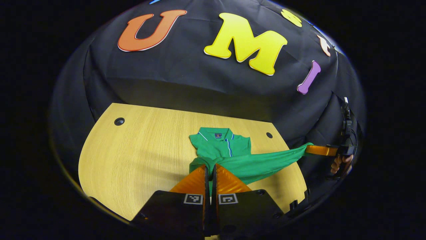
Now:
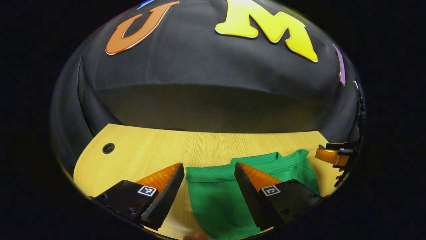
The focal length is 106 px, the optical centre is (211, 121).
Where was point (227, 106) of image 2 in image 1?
[201, 97]
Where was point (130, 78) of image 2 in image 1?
[143, 74]
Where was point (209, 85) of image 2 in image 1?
[193, 85]
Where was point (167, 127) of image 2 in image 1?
[162, 107]
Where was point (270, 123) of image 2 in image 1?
[227, 110]
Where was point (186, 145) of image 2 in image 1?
[175, 118]
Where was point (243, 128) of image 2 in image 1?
[209, 111]
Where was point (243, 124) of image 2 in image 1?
[210, 109]
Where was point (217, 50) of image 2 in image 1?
[201, 68]
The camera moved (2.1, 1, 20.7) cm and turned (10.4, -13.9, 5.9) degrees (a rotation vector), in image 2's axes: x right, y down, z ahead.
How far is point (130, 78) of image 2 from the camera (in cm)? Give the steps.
Match in image 1: (143, 74)
Lens distortion: too large to triangulate
Depth ≈ 20.7 cm
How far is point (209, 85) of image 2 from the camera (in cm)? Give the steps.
Match in image 1: (193, 85)
Lens distortion: too large to triangulate
Depth ≈ 23.5 cm
